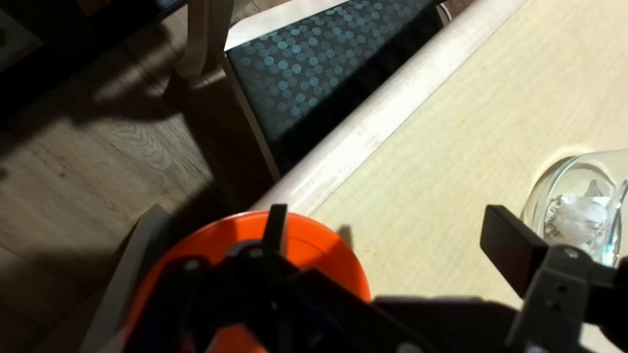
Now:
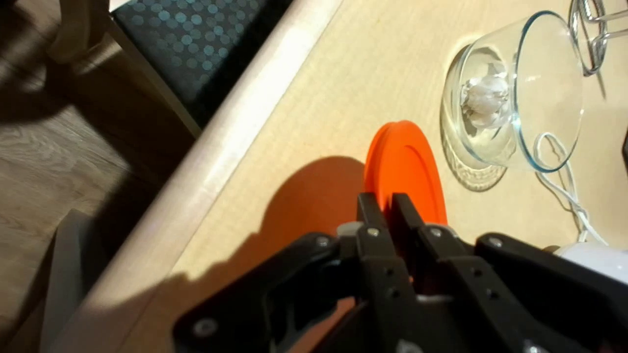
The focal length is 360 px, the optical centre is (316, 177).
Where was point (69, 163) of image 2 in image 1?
[165, 162]
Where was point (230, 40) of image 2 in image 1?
[323, 92]
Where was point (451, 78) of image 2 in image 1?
[538, 191]
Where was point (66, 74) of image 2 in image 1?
[184, 87]
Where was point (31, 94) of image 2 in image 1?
[152, 98]
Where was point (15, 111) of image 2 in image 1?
[136, 110]
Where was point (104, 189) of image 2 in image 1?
[187, 192]
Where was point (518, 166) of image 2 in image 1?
hidden
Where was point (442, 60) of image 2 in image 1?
[532, 169]
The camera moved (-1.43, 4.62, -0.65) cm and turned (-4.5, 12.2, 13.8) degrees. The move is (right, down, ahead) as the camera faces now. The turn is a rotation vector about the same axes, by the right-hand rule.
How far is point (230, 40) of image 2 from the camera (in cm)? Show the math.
Same point in image 1: (323, 92)
Lens distortion: small
Corrected for the turn = (323, 92) rotated by (4.5, -12.2, -13.8) degrees = (220, 69)
Disparity in y = 69 - 40 = 29 px
Pixels from centre = 69 - 177 = -108 px
Depth = (focal length · move down - pixels from centre · move ahead) / disparity = (360 · 4.62 - (-108) · (-0.65)) / 29 = (1663.2 - 70.2) / 29 = 1593 / 29 = 54.9 cm
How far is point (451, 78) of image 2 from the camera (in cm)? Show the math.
Same point in image 1: (538, 191)
Lens distortion: small
Corrected for the turn = (538, 191) rotated by (4.5, -12.2, -13.8) degrees = (439, 123)
Disparity in y = 123 - 78 = 45 px
Pixels from centre = 123 - 177 = -54 px
Depth = (focal length · move down - pixels from centre · move ahead) / disparity = (360 · 4.62 - (-54) · (-0.65)) / 45 = (1663.2 - 35.1) / 45 = 1628.1 / 45 = 36.2 cm
